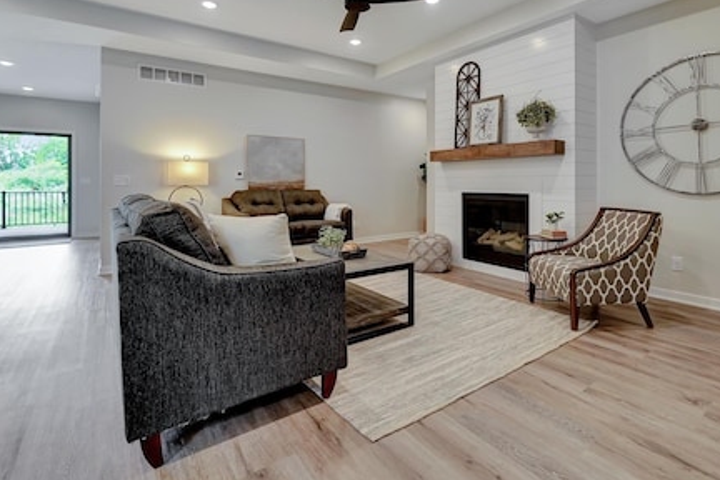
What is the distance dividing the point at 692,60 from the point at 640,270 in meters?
1.98

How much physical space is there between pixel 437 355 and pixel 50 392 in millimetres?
2083

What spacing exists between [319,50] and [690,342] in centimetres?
516

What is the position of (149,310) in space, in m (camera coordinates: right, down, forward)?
(-0.76, 0.25, 1.53)

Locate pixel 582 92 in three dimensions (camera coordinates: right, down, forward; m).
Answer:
(2.23, -1.48, 3.67)

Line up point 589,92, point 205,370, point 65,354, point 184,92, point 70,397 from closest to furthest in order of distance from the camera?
point 205,370
point 70,397
point 65,354
point 589,92
point 184,92

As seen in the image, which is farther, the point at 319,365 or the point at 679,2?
the point at 679,2

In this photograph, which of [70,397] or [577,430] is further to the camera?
[70,397]

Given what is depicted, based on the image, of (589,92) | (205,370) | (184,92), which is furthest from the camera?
(184,92)

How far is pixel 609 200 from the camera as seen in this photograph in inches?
152

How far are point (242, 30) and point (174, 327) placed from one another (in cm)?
429

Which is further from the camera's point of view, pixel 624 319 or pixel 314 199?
pixel 314 199

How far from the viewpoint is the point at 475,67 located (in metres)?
4.53

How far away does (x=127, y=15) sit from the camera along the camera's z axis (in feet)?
13.8

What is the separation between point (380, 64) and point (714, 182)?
449 cm

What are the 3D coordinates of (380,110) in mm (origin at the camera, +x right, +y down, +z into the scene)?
(410, -2424, 7054)

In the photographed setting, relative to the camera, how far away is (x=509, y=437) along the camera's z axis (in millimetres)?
1738

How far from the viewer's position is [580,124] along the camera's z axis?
12.0 ft

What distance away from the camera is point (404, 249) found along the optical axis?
20.5 feet

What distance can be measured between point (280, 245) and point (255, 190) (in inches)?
150

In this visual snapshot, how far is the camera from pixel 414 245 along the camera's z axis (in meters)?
4.78

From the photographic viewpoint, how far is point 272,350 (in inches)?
72.2

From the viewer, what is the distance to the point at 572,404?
6.42ft
